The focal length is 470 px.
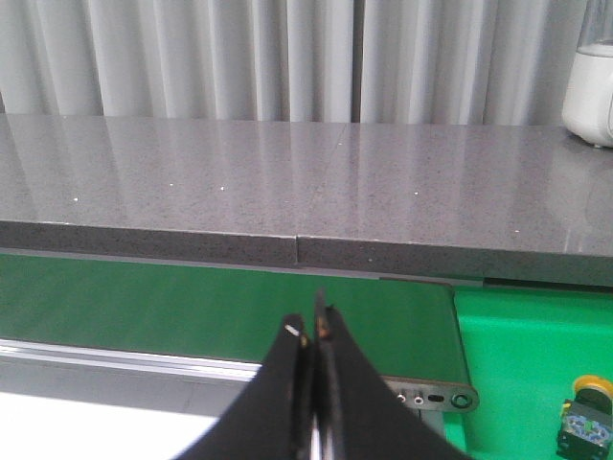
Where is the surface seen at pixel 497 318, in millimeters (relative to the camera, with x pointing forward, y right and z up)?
(564, 231, -118)

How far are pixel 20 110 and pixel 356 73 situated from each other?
3.007 feet

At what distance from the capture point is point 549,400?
45.7 centimetres

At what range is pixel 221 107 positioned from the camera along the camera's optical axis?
3.955ft

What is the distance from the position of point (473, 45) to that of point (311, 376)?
1.114 m

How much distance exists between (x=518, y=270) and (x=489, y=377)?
12.9 centimetres

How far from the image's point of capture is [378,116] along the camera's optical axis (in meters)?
1.170

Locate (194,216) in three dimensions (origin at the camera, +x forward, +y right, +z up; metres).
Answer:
(0.639, -0.147, 0.004)

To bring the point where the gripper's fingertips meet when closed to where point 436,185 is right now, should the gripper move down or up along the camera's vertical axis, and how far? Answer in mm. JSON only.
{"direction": "up", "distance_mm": 84}

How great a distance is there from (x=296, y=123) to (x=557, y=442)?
0.907 m

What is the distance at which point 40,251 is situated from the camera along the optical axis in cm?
64.6

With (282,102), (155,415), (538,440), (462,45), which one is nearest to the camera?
(538,440)

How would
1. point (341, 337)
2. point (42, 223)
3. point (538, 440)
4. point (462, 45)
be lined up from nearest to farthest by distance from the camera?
point (341, 337)
point (538, 440)
point (42, 223)
point (462, 45)

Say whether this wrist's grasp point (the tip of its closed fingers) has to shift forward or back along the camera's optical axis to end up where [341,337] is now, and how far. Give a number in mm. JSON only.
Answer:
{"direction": "back", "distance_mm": 19}

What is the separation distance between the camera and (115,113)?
1.257 m

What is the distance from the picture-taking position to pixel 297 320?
10.8cm

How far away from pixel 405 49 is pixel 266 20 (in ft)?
1.082

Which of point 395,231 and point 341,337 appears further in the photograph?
point 395,231

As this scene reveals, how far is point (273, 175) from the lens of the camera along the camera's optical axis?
0.792m

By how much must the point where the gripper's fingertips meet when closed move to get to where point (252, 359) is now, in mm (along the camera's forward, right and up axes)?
(298, -48, -92)

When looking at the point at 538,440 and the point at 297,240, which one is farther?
the point at 297,240

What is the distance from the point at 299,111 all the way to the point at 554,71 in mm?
584

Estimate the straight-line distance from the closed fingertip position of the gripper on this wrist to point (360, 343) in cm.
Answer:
32.9

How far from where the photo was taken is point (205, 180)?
2.528 ft

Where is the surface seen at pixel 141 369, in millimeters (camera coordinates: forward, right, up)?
(430, -147, -136)

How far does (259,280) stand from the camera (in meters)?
0.526

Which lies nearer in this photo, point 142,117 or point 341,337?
point 341,337
